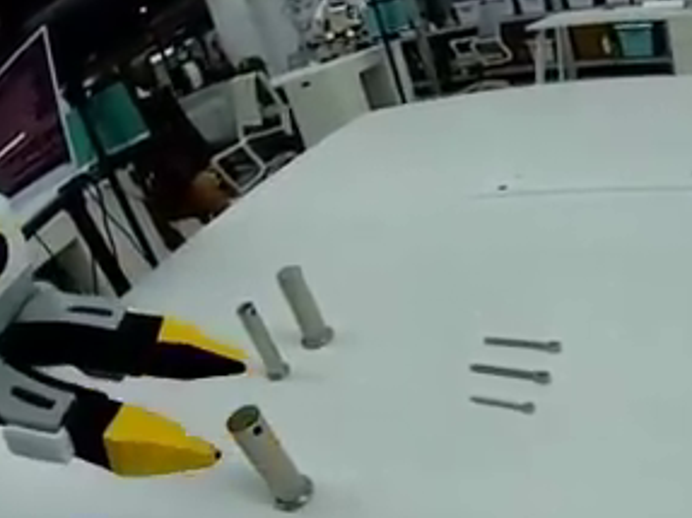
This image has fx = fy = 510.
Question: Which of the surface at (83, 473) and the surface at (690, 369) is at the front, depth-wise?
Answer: The surface at (690, 369).

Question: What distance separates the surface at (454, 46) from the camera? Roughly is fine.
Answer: 4771 millimetres.

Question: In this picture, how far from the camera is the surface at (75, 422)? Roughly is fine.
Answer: 184 millimetres.

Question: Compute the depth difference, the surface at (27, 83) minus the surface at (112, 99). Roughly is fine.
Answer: -1128 millimetres.

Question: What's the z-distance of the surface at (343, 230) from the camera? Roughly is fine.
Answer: 593 millimetres.

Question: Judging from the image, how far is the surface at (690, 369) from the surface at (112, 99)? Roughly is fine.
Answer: 2042 millimetres.

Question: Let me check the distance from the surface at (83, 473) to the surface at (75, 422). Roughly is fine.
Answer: 219 millimetres.

